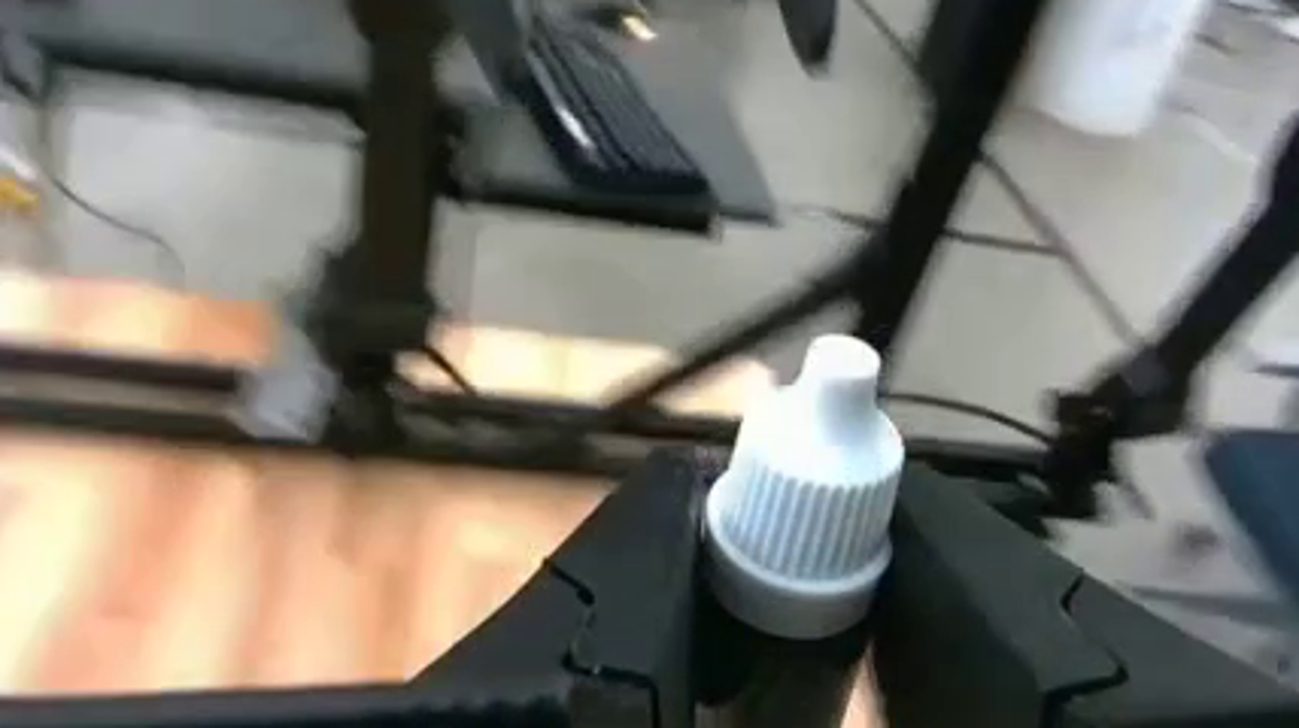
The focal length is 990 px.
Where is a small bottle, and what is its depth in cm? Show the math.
Position in the image: (799, 508)
Edges: (704, 550), (878, 576)
Size in pixels = √((878 - 704)² + (576 - 550)²) = 176 px
Real size ≈ 1.5 cm
Depth = focal length · real size / size in pixels = 990 · 1.5 / 176 = 8.4 cm
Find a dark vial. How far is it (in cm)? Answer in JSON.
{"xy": [772, 680], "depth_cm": 9.0}
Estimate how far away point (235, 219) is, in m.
2.328
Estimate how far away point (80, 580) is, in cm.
59.0
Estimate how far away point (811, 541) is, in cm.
8.2
